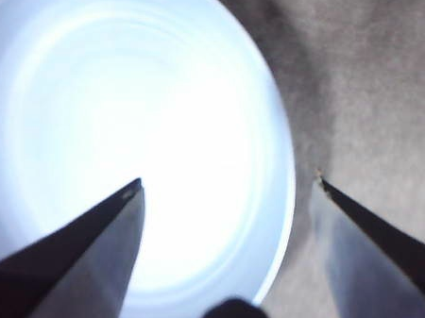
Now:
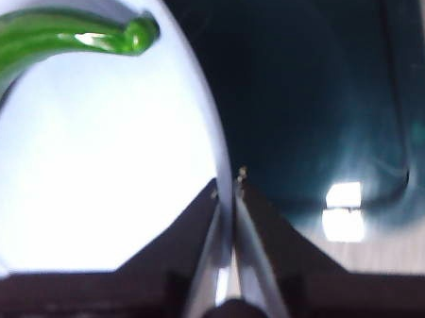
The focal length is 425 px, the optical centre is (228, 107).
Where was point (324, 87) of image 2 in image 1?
out of view
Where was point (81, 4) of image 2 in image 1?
out of view
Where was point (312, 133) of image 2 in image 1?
out of view
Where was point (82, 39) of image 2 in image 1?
out of view
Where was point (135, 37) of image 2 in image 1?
out of view
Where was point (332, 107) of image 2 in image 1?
out of view
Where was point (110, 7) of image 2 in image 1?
out of view
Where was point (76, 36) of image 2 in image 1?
out of view
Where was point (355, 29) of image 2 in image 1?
out of view
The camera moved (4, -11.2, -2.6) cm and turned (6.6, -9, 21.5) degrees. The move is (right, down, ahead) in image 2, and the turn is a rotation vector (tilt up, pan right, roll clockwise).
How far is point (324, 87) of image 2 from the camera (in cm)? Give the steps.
Match in image 1: out of view, so can't triangulate
Depth by eye ≈ 18.3 cm
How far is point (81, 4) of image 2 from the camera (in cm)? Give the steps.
Match in image 1: out of view, so can't triangulate
Depth by eye ≈ 15.4 cm
